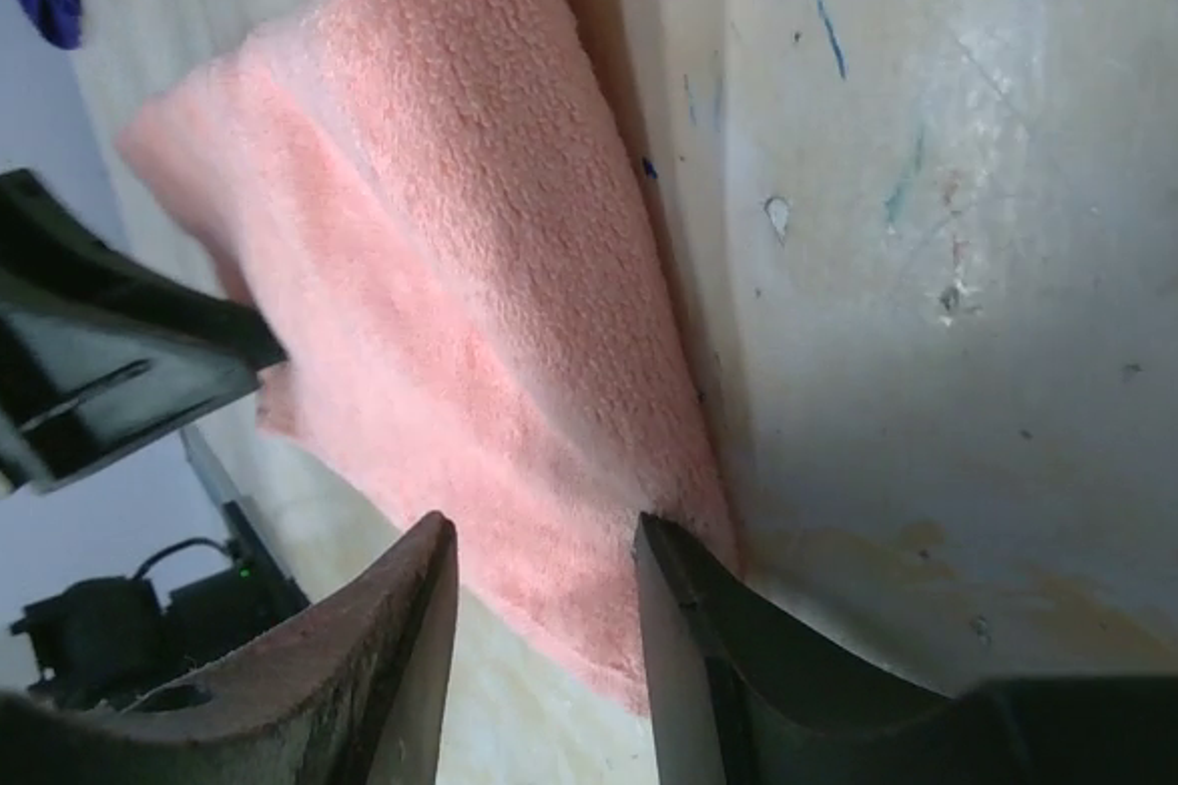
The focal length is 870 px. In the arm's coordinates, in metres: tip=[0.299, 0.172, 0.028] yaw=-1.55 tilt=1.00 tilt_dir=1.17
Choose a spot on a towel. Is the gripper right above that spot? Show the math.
Towel: at (390, 167)
Going straight down, the gripper lands at: (589, 513)
Error right in the image ≈ -0.027 m
Error up in the image ≈ 0.058 m
Image right, in the arm's axes = (cos(yaw), sin(yaw)) = (cos(-1.55), sin(-1.55)) = (0.021, -1.000)
Image up, in the arm's axes = (-sin(yaw), cos(yaw)) = (1.000, 0.021)
Move = error right × image right + error up × image up = -0.027 × (0.021, -1.000) + 0.058 × (1.000, 0.021) = (0.057, 0.028) m
Target = tip + move = (0.299, 0.172) + (0.057, 0.028) = (0.356, 0.200) m
Length of the move = √(0.057² + 0.028²) = 0.064 m
Lined up (within 0.02 m)? 0.064 ≥ 0.02, so no
